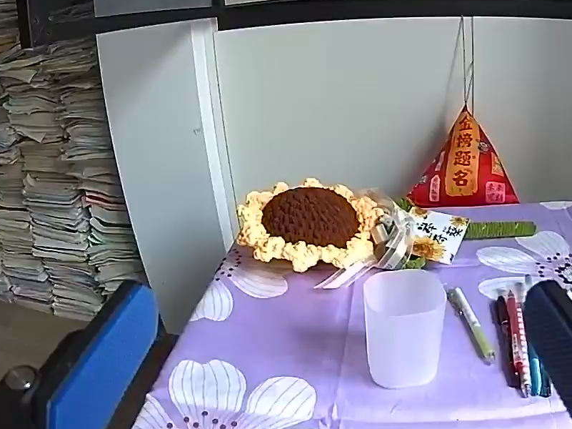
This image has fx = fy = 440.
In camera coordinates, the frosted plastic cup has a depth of 15.6 inches.
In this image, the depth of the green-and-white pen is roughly 17.5 inches.
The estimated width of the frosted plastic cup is 2.6 inches.
